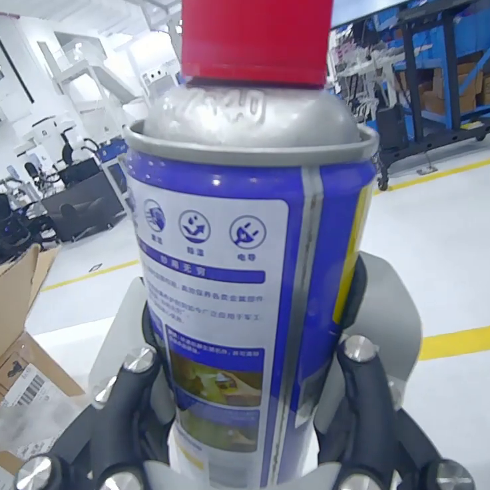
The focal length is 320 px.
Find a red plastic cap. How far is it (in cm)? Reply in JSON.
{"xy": [257, 2], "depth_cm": 5.8}
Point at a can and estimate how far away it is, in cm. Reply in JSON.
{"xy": [252, 188], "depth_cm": 6.2}
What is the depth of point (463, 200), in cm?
176.7
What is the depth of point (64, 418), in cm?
32.3
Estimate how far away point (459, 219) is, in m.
1.622
